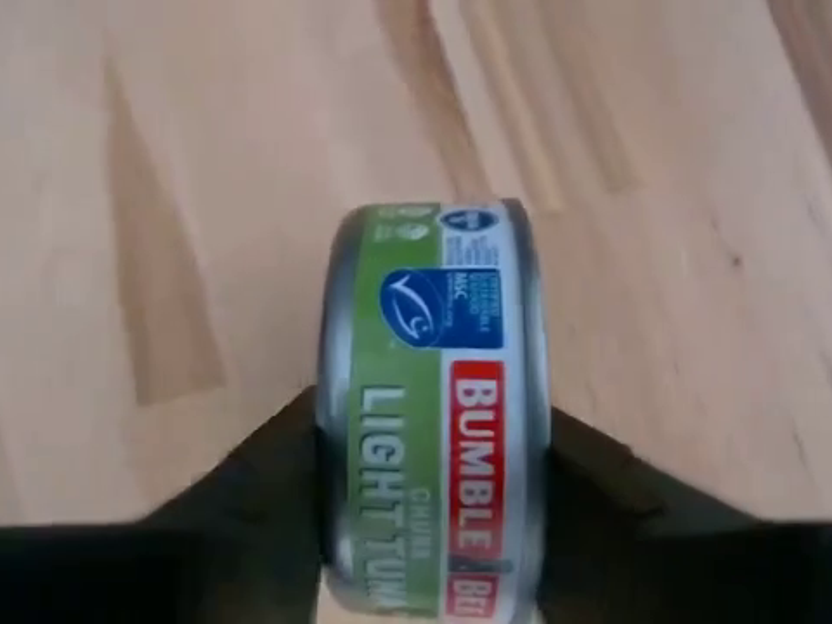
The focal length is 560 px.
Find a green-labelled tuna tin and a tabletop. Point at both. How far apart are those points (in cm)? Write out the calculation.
Green-labelled tuna tin: pixel (442, 408), depth ~ 8.0 cm
Tabletop: pixel (9, 226), depth ~ 19.4 cm
Difference in the image plane ~ 14.2 cm
Depth difference = 19.4 - 8.0 = 11.4 cm
Total distance = sqrt(difference in the image plane**2 + depth difference**2) = sqrt(14.2**2 + 11.4**2) = 18.2 cm
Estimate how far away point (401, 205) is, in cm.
10.1
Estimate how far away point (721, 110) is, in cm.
15.8
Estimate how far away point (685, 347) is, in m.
0.156
